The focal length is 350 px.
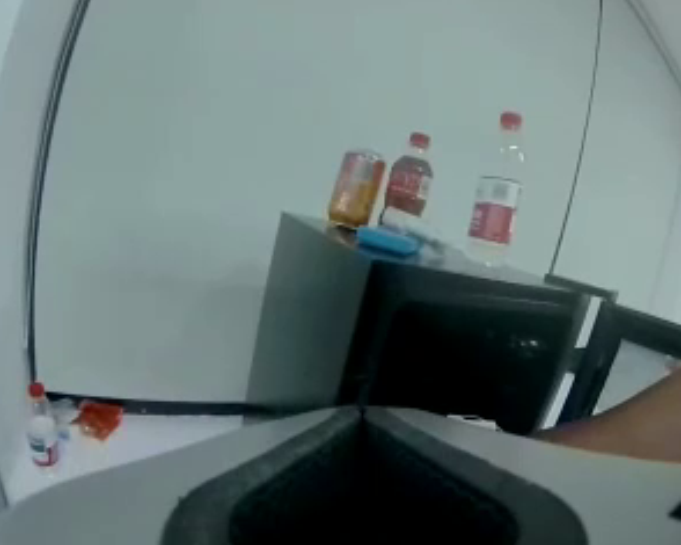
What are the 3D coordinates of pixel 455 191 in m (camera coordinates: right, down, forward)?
(0.352, -0.247, 1.014)

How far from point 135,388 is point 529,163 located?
1418 mm

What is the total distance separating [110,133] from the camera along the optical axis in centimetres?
64.3

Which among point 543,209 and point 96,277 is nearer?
point 96,277

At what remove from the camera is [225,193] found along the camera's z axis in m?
0.774

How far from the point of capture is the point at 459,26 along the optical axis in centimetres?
85.8

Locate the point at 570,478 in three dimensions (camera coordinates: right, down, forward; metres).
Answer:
(0.046, 0.044, 0.059)

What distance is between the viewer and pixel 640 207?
162.2 cm

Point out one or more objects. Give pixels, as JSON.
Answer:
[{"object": "black fridge", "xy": [450, 337]}]

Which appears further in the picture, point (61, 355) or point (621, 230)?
point (621, 230)

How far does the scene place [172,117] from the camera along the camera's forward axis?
2.233ft

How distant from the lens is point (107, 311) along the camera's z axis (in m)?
0.744

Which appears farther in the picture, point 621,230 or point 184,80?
point 621,230

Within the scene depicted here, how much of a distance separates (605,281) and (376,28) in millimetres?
1751

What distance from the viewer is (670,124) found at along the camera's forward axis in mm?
1630

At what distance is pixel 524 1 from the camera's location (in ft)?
3.010

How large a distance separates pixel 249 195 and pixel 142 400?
590 millimetres

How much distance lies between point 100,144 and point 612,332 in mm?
985
